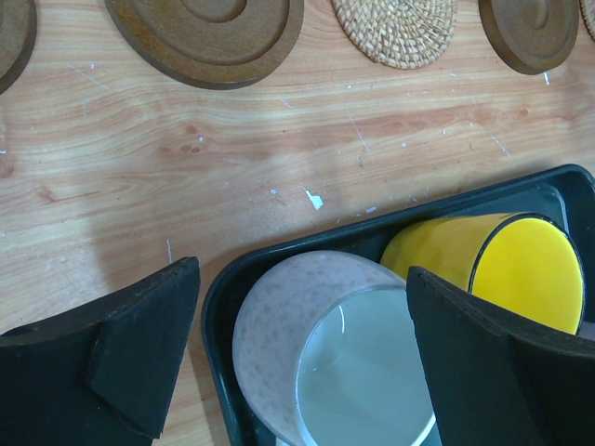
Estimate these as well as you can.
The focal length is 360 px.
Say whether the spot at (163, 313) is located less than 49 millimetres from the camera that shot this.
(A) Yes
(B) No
(B) No
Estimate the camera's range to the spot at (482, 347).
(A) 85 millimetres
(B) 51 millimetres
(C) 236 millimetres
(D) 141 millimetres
(A) 85 millimetres
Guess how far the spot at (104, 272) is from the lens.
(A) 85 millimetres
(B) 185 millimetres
(B) 185 millimetres
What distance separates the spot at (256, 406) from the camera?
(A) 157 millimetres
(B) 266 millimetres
(A) 157 millimetres
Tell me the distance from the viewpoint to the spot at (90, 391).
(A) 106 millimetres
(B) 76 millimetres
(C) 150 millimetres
(B) 76 millimetres
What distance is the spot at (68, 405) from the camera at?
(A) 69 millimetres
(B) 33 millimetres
(A) 69 millimetres
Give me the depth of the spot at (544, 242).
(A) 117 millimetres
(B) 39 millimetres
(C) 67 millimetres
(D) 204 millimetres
(D) 204 millimetres
